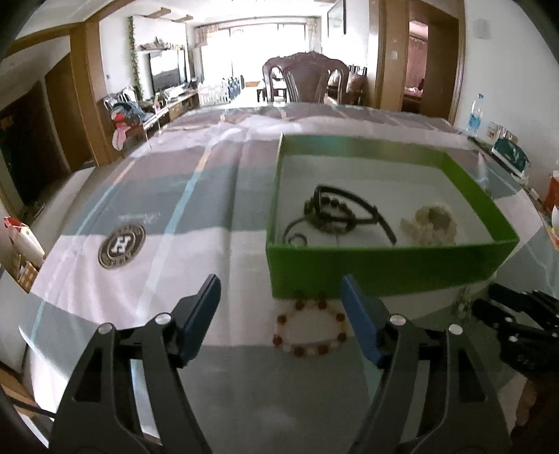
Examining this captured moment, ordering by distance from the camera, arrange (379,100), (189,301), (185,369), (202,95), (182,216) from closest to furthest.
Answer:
(189,301), (185,369), (182,216), (379,100), (202,95)

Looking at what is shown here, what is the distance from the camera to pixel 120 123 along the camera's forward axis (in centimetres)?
204.2

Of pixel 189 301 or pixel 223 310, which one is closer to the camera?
pixel 189 301

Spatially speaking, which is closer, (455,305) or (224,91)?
(455,305)

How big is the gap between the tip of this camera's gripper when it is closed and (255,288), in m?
0.07

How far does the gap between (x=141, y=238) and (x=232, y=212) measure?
129 mm

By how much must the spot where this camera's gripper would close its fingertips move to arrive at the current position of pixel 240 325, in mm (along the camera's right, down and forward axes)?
(-33, 53, 34)

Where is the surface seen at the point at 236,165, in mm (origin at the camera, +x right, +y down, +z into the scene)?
(-77, -99, 364)

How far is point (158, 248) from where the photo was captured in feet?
0.75

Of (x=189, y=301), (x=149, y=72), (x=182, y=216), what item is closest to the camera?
(x=189, y=301)

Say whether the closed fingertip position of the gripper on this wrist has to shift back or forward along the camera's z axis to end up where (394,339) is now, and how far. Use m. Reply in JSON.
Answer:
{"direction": "back", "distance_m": 0.066}

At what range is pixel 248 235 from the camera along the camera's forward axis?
0.797 feet

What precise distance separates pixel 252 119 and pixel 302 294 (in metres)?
0.50

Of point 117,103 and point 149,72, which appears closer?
point 117,103

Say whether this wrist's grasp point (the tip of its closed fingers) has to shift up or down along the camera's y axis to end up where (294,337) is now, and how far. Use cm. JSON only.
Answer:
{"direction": "down", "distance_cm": 5.9}

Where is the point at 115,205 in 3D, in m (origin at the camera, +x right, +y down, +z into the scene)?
(-0.289, -0.029, 0.297)

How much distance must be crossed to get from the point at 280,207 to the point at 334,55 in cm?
454.5

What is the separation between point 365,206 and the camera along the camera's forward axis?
22.8 cm

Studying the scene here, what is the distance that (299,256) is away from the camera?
0.14m

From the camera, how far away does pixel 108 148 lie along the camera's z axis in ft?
7.13

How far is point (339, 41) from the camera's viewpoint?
9.180 feet

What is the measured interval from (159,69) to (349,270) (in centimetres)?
479.2

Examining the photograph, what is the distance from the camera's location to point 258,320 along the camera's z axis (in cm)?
16.8

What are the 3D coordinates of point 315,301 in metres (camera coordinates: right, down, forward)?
(0.031, 0.071, 0.179)

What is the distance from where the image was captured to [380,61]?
160.0 centimetres

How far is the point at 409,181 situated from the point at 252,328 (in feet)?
1.04

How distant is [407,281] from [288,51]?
5903 mm
